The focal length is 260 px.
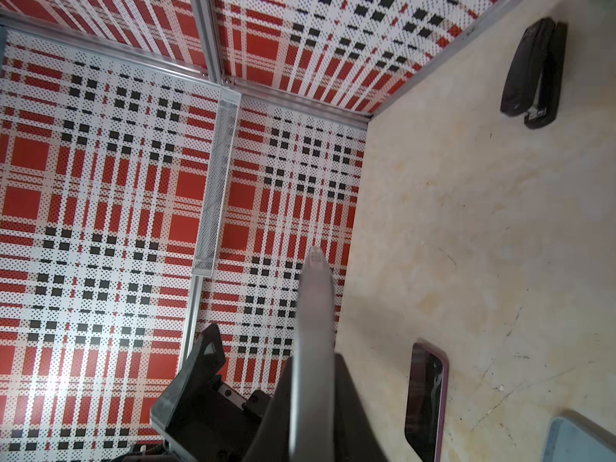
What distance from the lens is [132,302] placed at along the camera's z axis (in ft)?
2.308

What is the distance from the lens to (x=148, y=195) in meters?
0.703

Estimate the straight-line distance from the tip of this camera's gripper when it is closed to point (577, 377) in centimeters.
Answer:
28.7

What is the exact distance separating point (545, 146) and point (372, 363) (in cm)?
46.8

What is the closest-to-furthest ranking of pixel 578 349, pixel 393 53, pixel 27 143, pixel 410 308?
1. pixel 578 349
2. pixel 410 308
3. pixel 393 53
4. pixel 27 143

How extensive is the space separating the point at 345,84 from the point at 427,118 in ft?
0.915

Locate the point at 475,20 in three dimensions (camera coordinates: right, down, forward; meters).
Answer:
(0.289, -0.340, 0.438)

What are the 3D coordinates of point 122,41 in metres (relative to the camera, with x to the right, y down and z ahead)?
(-0.463, -0.444, 0.639)

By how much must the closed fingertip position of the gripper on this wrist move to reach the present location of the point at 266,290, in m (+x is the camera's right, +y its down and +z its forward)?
(-0.122, 0.120, 0.691)

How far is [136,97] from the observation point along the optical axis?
689 millimetres

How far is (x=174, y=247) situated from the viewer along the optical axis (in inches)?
28.44

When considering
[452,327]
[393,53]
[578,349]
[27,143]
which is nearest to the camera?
[578,349]

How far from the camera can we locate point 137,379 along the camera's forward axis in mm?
712

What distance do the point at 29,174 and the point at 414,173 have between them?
908 millimetres

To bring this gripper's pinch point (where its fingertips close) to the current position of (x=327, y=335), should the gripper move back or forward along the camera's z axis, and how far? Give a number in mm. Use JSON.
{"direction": "back", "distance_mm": 28}

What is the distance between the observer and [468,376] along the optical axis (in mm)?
338

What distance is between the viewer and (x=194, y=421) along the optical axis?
0.216 metres

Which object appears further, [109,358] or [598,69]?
[109,358]

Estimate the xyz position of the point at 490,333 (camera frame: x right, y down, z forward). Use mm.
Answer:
(224, 118, 318)

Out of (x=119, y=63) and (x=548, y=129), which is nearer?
(x=548, y=129)

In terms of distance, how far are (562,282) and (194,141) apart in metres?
0.790

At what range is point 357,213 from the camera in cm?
74.9

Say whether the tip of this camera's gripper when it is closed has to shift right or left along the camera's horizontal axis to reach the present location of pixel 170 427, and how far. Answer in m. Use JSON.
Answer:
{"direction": "left", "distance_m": 0.109}

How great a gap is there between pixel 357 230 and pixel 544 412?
1.690 ft

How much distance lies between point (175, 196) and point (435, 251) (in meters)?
0.658

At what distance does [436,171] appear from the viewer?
453 millimetres
